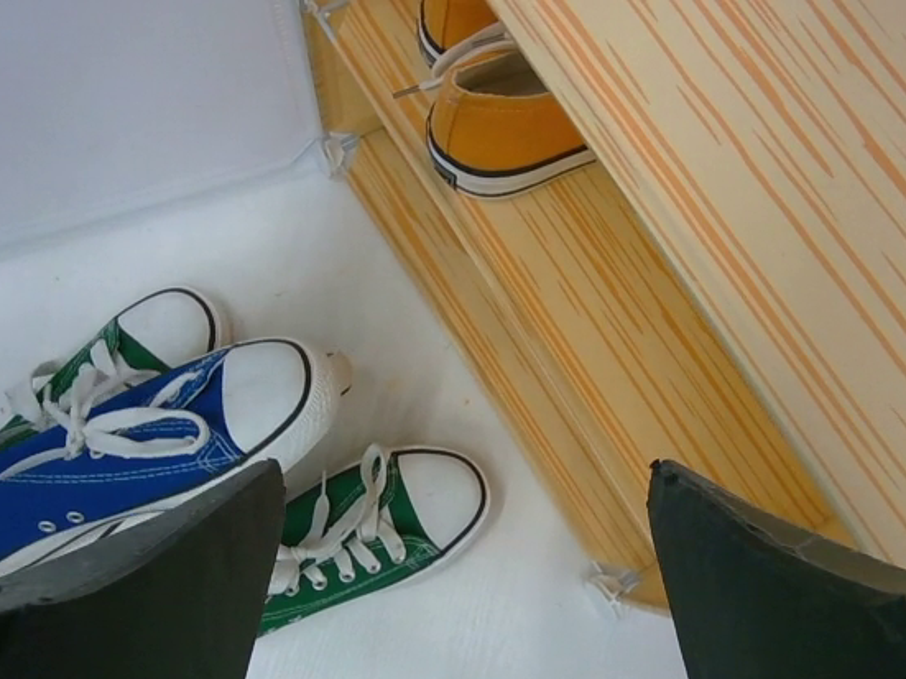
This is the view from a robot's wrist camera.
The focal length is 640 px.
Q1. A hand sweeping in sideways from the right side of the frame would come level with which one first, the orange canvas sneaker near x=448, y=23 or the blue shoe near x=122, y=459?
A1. the orange canvas sneaker

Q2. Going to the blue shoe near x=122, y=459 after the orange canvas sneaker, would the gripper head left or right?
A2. left

